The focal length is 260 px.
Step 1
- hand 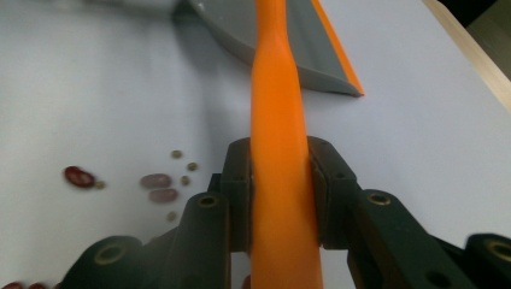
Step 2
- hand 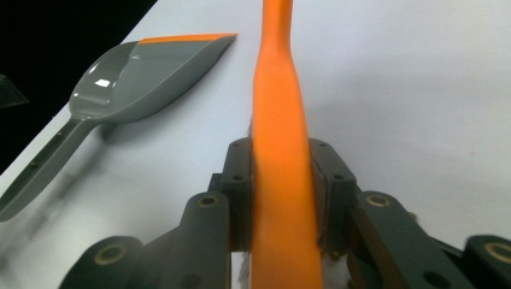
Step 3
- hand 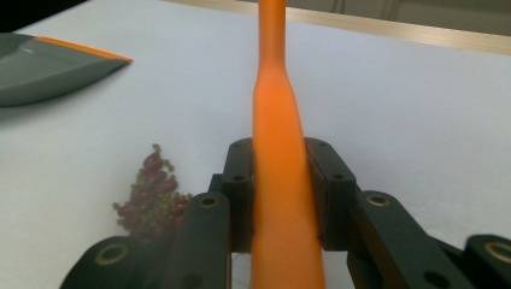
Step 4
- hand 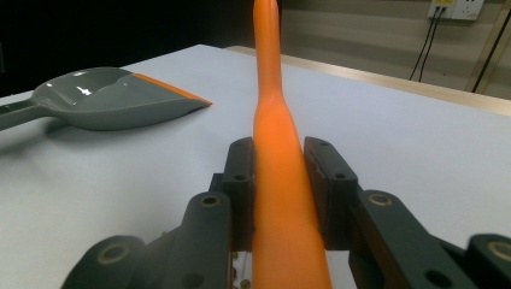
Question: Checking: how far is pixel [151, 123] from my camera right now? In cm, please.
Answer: The camera is 27.7cm from pixel [151, 123].

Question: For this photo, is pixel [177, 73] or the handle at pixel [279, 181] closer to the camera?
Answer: The handle at pixel [279, 181] is closer to the camera.

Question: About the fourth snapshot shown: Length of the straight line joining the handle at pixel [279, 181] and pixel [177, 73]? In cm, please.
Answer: Just about 37.2cm.

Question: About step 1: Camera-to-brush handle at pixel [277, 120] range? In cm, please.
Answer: Close to 9.2cm.

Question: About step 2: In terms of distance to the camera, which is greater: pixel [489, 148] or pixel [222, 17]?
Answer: Pixel [222, 17], I'd say.

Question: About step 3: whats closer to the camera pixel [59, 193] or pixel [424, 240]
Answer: pixel [424, 240]

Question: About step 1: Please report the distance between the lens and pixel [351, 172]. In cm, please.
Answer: It's 7.7cm away.

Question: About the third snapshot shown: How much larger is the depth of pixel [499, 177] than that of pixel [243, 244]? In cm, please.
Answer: 9.9cm more distance.

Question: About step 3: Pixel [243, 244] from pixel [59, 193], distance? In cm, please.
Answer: 17.9cm or so.

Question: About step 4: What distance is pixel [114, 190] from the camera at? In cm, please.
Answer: Estimated at 19.8cm.

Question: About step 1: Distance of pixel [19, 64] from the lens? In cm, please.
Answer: 16.4cm.

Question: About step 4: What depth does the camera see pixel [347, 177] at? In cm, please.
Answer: The depth is 7.5cm.

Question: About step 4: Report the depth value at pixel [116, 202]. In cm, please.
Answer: Pixel [116, 202] sits about 18.8cm away.

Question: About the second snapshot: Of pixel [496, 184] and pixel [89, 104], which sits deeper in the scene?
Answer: I think pixel [89, 104].

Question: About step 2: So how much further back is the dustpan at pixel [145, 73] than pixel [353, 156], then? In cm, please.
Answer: It's 16.3cm farther away.

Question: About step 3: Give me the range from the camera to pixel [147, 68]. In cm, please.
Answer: The depth is 30.3cm.

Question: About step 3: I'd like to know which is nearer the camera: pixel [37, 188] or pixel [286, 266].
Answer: Pixel [286, 266], by the look of it.

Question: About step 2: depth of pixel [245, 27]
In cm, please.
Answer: It's about 27.1cm away.

